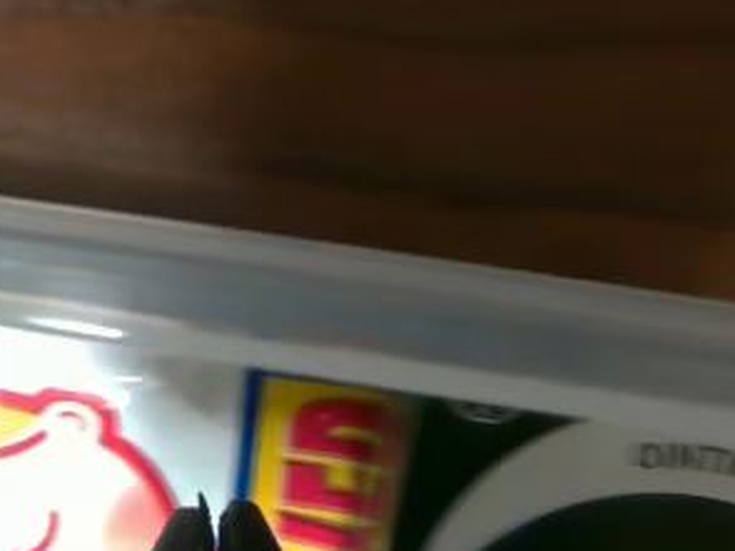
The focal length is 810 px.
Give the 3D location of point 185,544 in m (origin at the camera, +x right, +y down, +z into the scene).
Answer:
(-0.018, 0.027, 0.079)

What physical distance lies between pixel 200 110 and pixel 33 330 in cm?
4.7

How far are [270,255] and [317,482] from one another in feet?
0.135

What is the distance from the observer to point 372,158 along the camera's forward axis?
0.454ft

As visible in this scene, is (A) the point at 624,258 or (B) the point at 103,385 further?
(A) the point at 624,258

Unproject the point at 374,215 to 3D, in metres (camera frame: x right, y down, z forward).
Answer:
(0.001, -0.010, 0.139)

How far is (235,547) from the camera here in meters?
0.079

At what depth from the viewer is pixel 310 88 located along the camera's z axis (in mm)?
136

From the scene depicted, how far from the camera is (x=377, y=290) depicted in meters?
0.141

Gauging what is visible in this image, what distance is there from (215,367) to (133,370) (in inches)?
0.49

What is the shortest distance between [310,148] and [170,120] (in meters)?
0.024

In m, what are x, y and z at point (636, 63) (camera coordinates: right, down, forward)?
(0.042, -0.034, 0.140)

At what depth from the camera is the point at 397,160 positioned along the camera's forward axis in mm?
139

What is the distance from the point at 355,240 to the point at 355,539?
0.160 feet

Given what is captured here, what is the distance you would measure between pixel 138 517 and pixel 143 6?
8.3cm

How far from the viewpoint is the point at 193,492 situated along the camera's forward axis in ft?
0.387

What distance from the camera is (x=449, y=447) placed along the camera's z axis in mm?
119

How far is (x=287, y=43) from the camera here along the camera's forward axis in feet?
0.442

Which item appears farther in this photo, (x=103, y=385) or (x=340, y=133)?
(x=340, y=133)

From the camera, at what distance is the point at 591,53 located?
140 millimetres

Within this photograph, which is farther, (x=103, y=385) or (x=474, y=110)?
(x=474, y=110)
